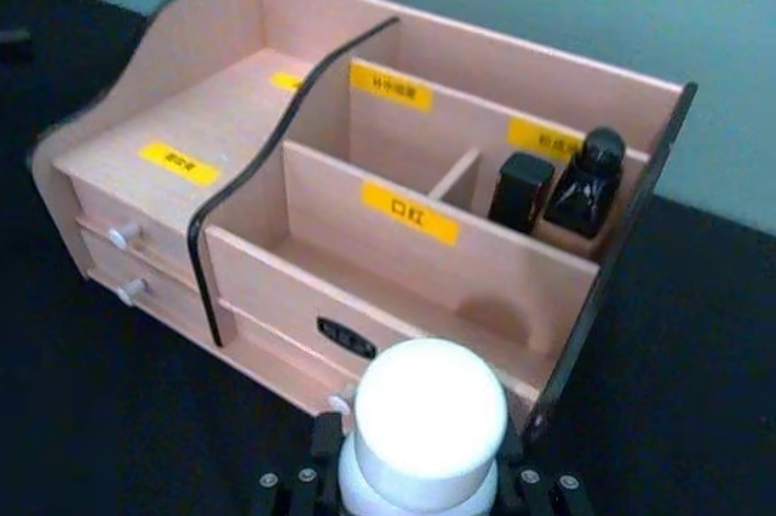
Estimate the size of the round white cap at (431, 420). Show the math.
Physical span ~ 3.8 cm
Endpoints: (431, 338), (431, 511)
Span in the image = 511 - 338 = 173 px
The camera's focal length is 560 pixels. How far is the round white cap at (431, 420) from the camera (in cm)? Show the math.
Depth = focal length * physical span / span in the image = 560 * 3.8 / 173 = 12.3 cm
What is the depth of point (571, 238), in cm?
23.7
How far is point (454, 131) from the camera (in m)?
0.29
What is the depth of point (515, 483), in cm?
13.8
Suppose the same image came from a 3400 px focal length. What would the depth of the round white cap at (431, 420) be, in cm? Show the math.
Depth = focal length * physical span / span in the image = 3400 * 3.8 / 173 = 74.7 cm
